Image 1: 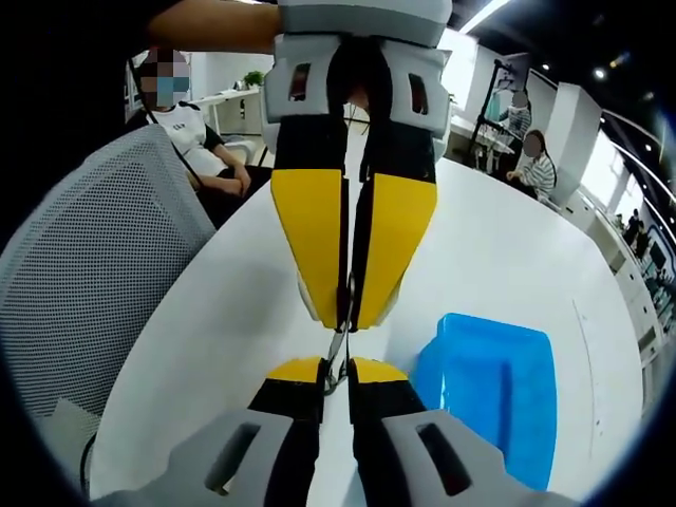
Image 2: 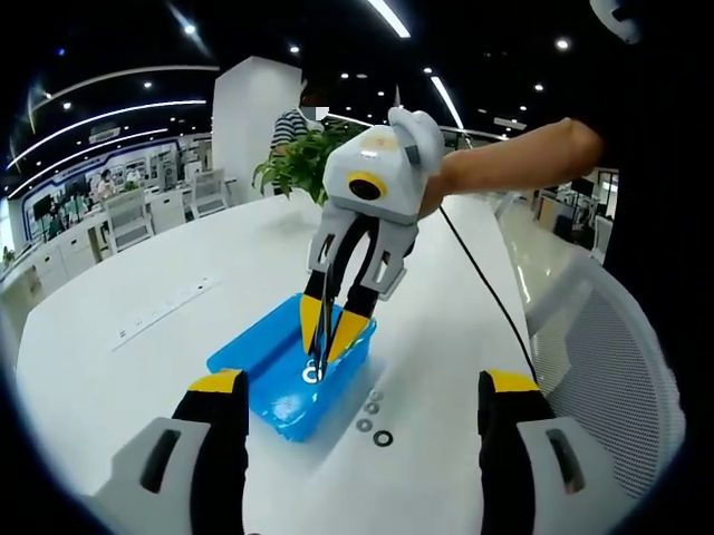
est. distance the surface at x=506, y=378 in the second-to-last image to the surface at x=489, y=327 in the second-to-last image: 3 inches
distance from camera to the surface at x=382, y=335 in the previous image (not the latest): 7 inches
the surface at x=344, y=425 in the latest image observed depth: 8 inches
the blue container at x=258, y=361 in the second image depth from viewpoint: 10 inches
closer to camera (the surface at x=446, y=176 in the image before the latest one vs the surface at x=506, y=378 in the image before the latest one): The surface at x=506, y=378 in the image before the latest one
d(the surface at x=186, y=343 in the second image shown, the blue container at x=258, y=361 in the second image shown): 5 inches
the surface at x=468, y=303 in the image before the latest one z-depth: 8 inches
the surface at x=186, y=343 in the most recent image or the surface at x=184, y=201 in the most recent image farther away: The surface at x=184, y=201 in the most recent image
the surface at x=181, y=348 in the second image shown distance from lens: 10 inches
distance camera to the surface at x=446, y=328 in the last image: 13 inches
